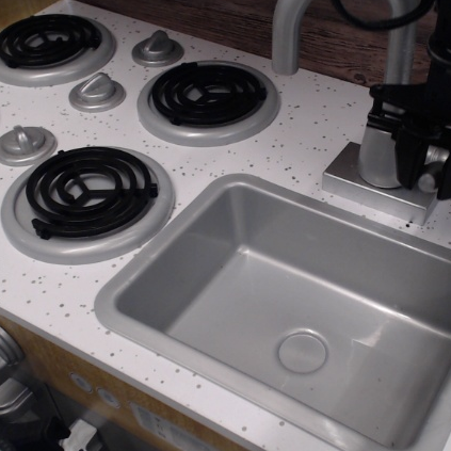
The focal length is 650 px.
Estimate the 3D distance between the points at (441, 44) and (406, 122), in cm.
6.2
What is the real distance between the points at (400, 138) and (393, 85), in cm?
3.5
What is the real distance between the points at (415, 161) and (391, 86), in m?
0.05
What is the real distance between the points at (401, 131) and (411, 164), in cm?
2.7
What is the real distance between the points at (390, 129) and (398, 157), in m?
0.02
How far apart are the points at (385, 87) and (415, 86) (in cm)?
2.0
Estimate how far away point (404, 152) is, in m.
0.43
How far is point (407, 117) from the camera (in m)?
0.42
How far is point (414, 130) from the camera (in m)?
0.42
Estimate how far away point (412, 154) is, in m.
0.43
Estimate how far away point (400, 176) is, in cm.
44.8
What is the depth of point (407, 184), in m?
0.45
